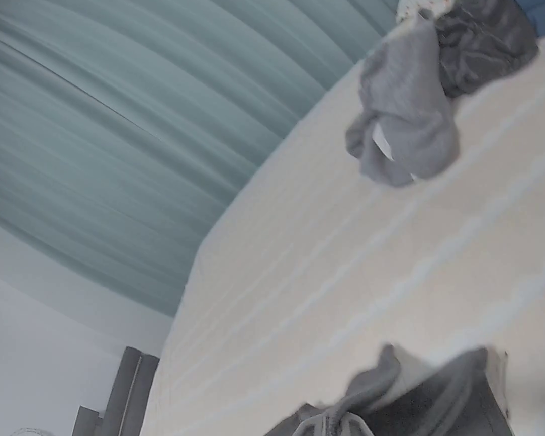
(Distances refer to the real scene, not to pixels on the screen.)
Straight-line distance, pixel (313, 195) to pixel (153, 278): 2197mm.
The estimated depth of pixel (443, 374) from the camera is 124mm.
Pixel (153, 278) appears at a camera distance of 2295mm.
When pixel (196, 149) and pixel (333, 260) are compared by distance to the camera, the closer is pixel (333, 260).
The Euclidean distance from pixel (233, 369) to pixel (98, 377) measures 2320mm.
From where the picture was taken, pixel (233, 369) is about 407mm away.
